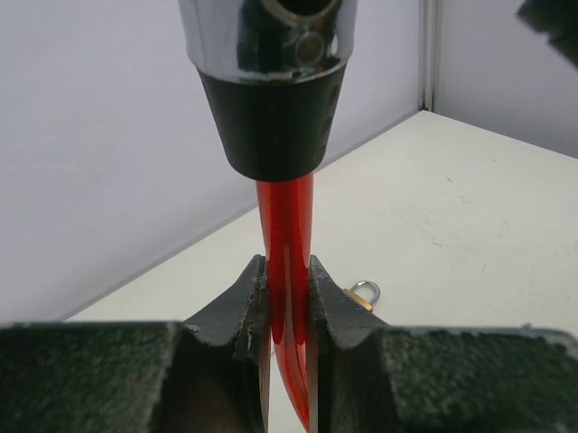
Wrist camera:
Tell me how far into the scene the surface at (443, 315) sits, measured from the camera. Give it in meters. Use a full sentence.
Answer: The surface at (443, 315) has a depth from the camera of 0.426m.
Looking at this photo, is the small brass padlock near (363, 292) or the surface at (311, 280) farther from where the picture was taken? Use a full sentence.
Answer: For the small brass padlock near (363, 292) versus the surface at (311, 280), the deeper object is the small brass padlock near (363, 292).
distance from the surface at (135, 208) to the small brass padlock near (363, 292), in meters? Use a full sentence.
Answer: The segment joining the surface at (135, 208) and the small brass padlock near (363, 292) has a length of 0.381m.
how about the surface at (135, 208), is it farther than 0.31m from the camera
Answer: yes
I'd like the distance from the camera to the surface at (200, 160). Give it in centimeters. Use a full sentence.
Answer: The surface at (200, 160) sits 59.6cm from the camera.
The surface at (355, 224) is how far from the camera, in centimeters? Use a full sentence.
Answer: The camera is separated from the surface at (355, 224) by 57.4cm.
